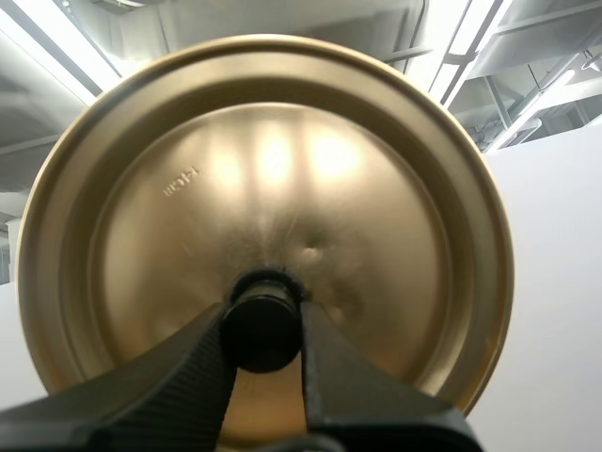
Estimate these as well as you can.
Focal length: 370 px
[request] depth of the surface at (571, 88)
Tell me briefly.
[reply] Roughly 2908 mm from the viewpoint.
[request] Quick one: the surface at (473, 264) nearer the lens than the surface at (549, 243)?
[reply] yes
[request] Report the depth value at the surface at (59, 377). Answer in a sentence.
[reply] It's roughly 135 mm from the lens.
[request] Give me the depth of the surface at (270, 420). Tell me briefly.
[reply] Roughly 148 mm from the viewpoint.
